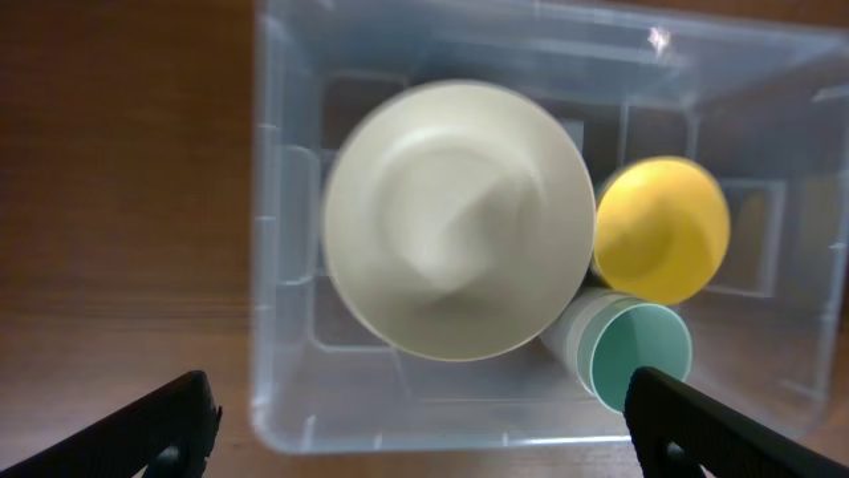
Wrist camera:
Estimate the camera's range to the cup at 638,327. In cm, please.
~29.9 centimetres.
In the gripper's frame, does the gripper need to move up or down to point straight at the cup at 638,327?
Down.
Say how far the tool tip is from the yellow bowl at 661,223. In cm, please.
~35.6 centimetres.
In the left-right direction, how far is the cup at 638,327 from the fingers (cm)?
14.8 centimetres to the right.
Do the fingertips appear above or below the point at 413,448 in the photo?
Above.
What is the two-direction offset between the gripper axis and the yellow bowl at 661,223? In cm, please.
20.8 centimetres to the right / 8.2 centimetres down.
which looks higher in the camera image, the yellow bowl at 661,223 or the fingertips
The yellow bowl at 661,223.
